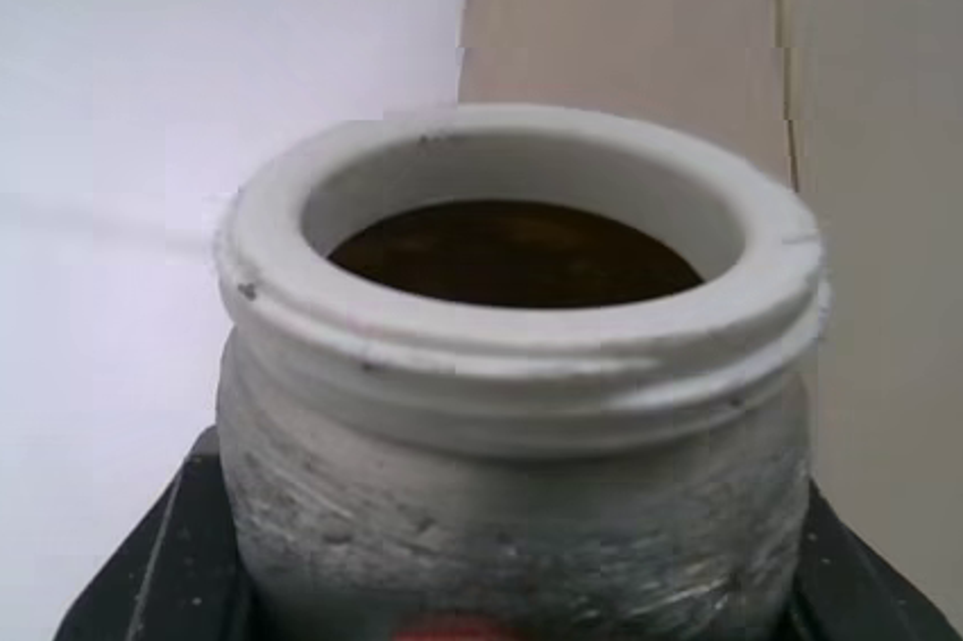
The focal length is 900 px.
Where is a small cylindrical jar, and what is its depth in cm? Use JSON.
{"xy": [572, 476], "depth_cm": 5.4}
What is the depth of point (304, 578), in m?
0.061
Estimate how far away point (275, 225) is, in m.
0.061
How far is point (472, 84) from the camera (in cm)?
76.8
